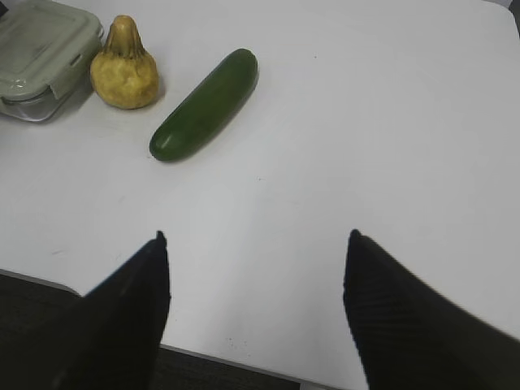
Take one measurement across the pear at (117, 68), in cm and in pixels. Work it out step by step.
True size ≈ 6.5 cm
Opposite edges: (91, 82), (148, 52)
Size in the image = √((148 − 91)² + (82 − 52)²) = 64 px
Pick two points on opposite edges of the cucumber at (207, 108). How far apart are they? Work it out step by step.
True size ≈ 4.9 cm
Opposite edges: (190, 92), (225, 126)
Size in the image = √((225 − 190)² + (126 − 92)²) = 49 px
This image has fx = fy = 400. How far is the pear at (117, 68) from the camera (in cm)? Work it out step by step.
Depth = focal length × true size / size in the image = 400 × 6.5 / 64 = 40.6 cm
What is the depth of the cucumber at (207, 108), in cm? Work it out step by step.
Depth = focal length × true size / size in the image = 400 × 4.9 / 49 = 40.0 cm
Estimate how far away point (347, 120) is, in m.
0.468
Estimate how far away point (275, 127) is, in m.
0.452
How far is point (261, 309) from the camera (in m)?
0.337
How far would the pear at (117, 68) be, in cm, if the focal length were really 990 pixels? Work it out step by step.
Depth = focal length × true size / size in the image = 990 × 6.5 / 64 = 100.5 cm
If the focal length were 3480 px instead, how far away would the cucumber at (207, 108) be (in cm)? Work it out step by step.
Depth = focal length × true size / size in the image = 3480 × 4.9 / 49 = 348.0 cm
